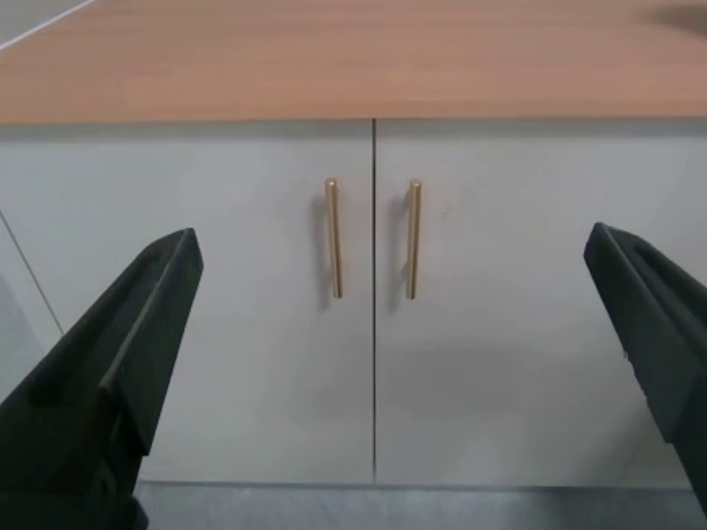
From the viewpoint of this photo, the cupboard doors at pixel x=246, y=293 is 24.6 inches away.
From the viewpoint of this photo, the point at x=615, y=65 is 21.0 inches away.
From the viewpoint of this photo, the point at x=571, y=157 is 19.7 inches away.
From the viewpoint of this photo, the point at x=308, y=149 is 19.9 inches away.
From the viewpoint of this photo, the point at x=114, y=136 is 19.9 inches away.
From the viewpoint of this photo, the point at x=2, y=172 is 21.1 inches away.
